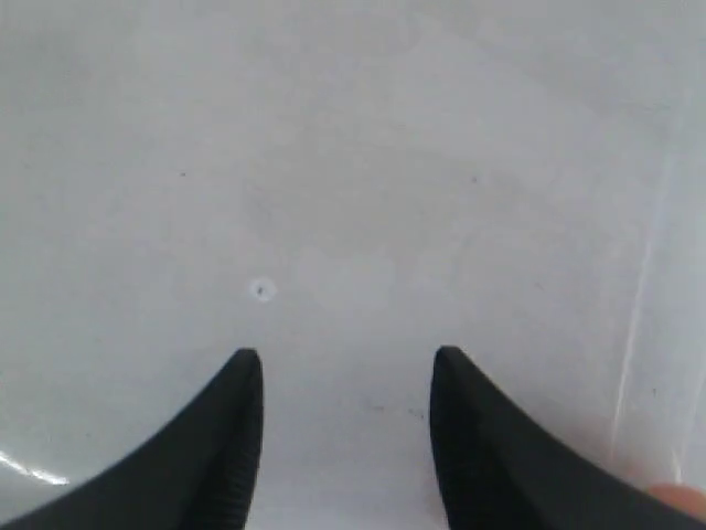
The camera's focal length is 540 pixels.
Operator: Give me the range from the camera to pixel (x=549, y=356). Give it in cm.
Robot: 18.1 cm
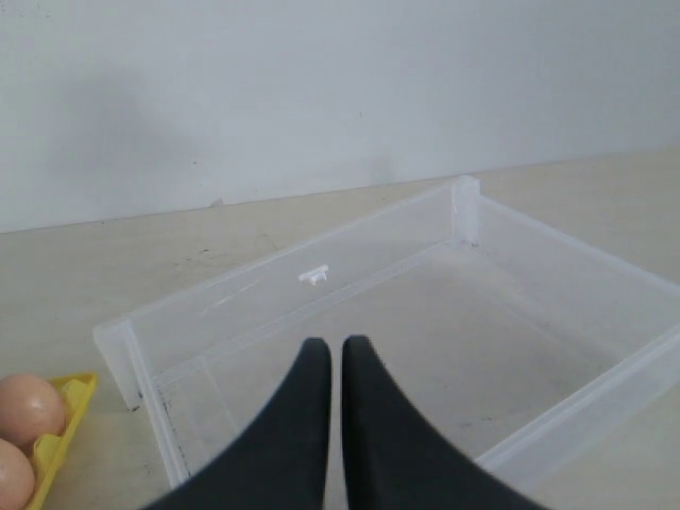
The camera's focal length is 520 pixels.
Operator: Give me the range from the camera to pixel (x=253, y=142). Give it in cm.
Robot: 67.2 cm
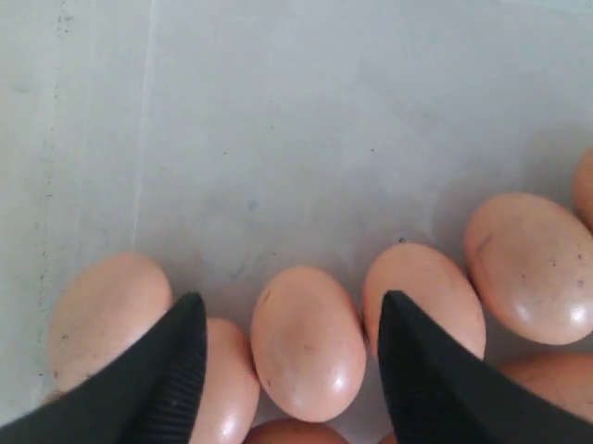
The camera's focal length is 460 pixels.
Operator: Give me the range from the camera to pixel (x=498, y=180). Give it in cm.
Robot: 18.9 cm
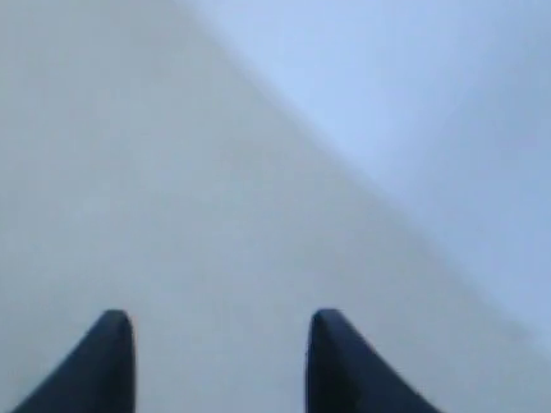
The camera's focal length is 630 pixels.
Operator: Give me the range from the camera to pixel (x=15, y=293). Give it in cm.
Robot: 40.2 cm
